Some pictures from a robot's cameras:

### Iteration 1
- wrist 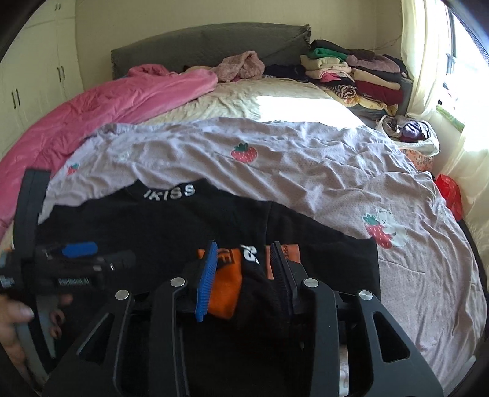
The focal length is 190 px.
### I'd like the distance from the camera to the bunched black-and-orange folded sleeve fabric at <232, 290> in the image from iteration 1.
169 millimetres


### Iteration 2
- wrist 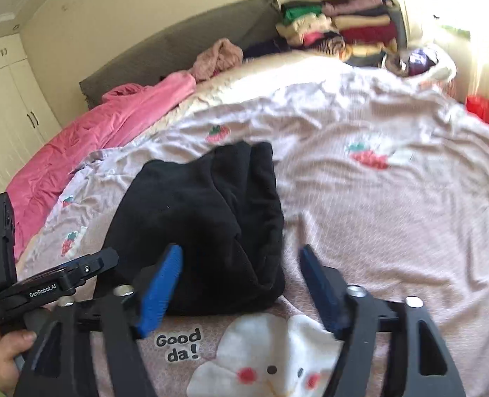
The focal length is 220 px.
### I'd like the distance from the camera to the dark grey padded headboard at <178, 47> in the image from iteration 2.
1551 millimetres

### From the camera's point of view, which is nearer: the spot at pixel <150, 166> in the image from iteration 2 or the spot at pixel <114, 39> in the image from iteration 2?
The spot at pixel <150, 166> in the image from iteration 2

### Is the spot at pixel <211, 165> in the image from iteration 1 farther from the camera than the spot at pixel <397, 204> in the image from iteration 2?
Yes

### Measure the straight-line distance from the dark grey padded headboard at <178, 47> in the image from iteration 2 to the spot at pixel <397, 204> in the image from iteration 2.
2091 millimetres

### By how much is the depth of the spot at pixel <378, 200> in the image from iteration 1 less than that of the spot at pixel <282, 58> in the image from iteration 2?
861 millimetres

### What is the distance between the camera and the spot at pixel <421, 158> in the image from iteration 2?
202 millimetres

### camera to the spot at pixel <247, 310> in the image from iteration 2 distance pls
154 millimetres

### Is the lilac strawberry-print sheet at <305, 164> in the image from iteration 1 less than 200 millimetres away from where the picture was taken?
No

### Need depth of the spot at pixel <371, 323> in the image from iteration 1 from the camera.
46 millimetres

